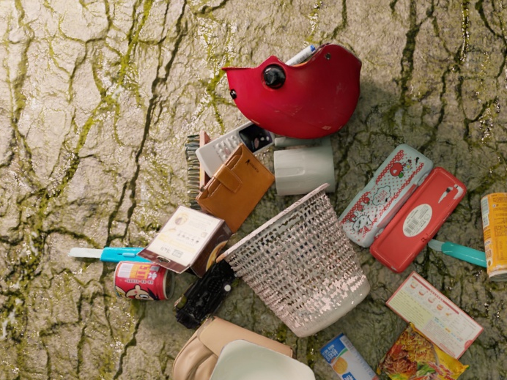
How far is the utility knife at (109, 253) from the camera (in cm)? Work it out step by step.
Edges: (68, 255), (138, 255)
True size parallel to the image plane: about 12.8 cm
Apparent size = 138 - 68 = 70 px
Focal length: about 670 px
Depth = focal length * true size / apparent size = 670 * 12.8 / 70 = 122.5 cm
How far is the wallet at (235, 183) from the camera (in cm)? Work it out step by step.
Edges: (253, 152), (205, 213)
True size parallel to the image plane: about 13.6 cm
Apparent size = sqrt((253 - 205)^2 + (213 - 152)^2) = 78 px
Depth = focal length * true size / apparent size = 670 * 13.6 / 78 = 116.8 cm
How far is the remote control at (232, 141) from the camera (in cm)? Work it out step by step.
Edges: (200, 167), (267, 130)
True size parallel to the image plane: about 13.6 cm
Apparent size = sqrt((267 - 200)^2 + (167 - 130)^2) = 77 px
Depth = focal length * true size / apparent size = 670 * 13.6 / 77 = 118.3 cm
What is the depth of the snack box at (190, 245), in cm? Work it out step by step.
Edges: (209, 214), (169, 269)
True size parallel to the image plane: about 11.9 cm
Apparent size = sqrt((209 - 169)^2 + (269 - 214)^2) = 68 px
Depth = focal length * true size / apparent size = 670 * 11.9 / 68 = 117.2 cm
